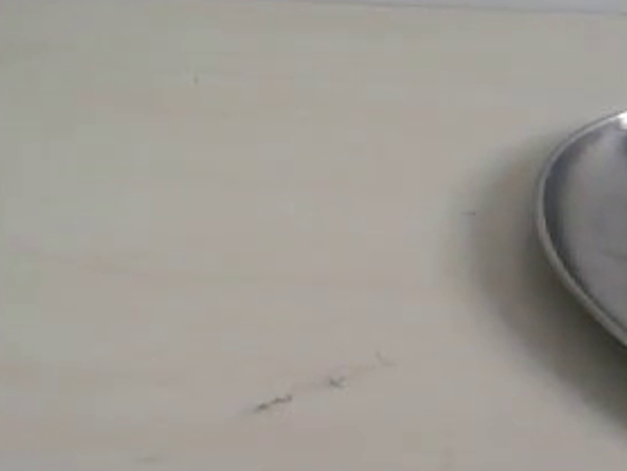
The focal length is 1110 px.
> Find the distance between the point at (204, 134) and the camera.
Somewhere near 53.6 centimeters.
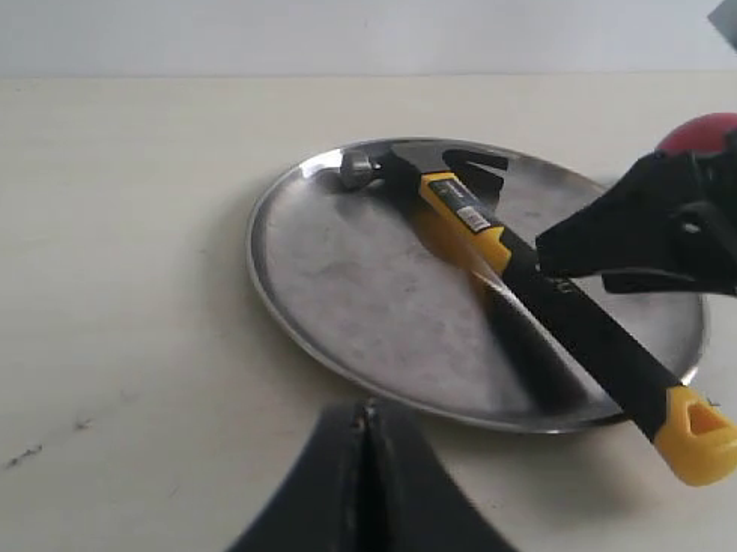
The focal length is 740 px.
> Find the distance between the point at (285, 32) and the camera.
Somewhere near 59.0 centimeters.
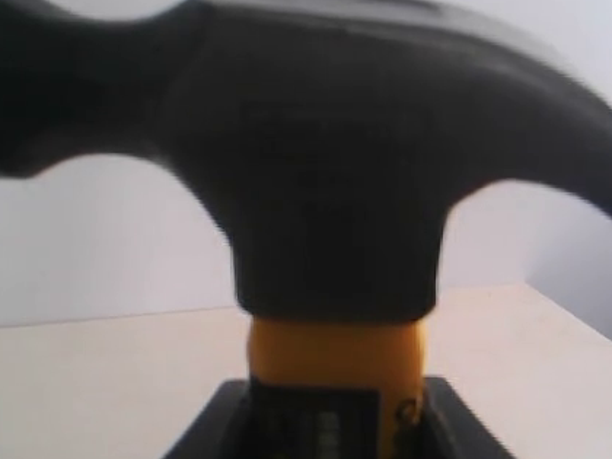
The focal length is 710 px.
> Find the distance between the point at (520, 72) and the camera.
Somewhere near 7.6 centimeters.
